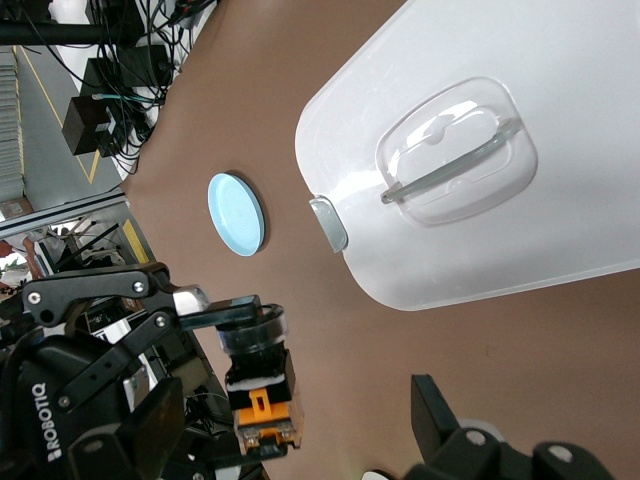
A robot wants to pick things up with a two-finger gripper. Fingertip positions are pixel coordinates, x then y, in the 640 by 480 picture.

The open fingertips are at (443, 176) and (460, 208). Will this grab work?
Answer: No

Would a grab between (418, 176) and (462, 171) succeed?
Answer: No

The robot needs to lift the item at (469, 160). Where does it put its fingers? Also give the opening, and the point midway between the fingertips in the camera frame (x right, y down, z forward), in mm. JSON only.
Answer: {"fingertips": [[435, 154], [452, 186]], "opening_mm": 29, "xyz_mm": [97, -56, 307]}

